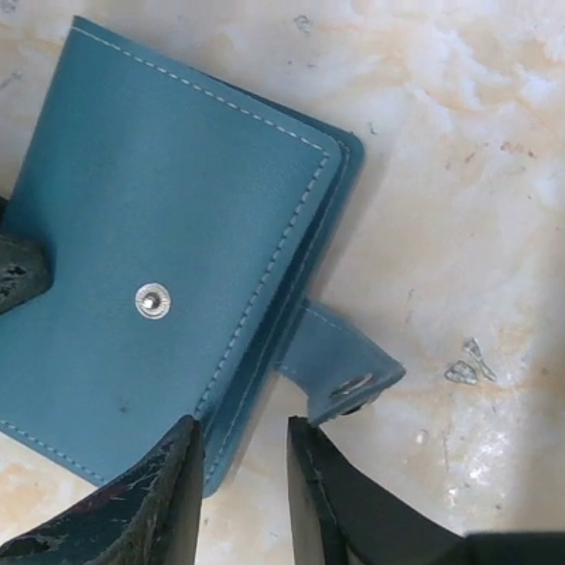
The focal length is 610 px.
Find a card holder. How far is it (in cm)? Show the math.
Pixel: (185, 182)
Edges: (2, 220), (390, 357)
Span in pixels = √((390 − 2)² + (357 − 220)²) = 411 px
Real span ≈ 10.5 cm
Depth = focal length × real span / span in pixels = 610 × 10.5 / 411 = 15.6 cm
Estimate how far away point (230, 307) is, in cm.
14.4
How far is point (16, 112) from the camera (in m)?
0.166
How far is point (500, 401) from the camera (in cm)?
15.8
